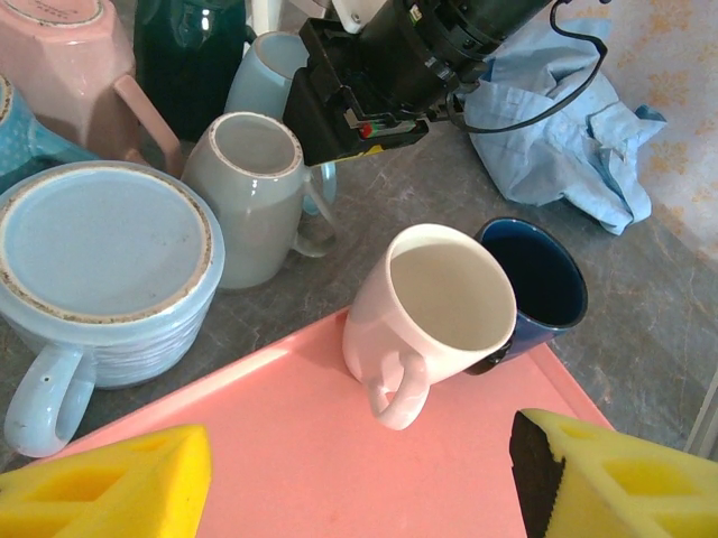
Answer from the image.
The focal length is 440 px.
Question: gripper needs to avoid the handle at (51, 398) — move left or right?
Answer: right

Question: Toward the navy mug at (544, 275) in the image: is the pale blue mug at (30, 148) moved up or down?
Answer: down

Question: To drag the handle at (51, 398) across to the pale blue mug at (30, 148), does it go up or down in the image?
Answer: up

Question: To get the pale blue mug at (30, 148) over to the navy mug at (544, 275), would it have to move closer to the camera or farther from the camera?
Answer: farther

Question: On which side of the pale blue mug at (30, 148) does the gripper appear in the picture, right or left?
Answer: right

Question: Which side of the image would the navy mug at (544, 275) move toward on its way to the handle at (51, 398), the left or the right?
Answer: left

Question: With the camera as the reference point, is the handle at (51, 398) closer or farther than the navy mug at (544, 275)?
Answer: closer

